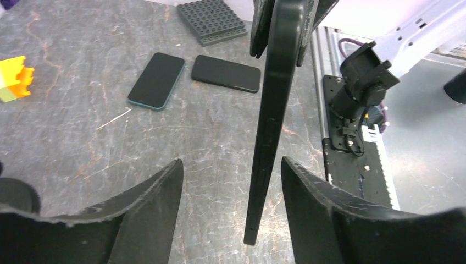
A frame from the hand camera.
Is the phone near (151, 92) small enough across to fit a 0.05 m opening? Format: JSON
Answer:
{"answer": false}
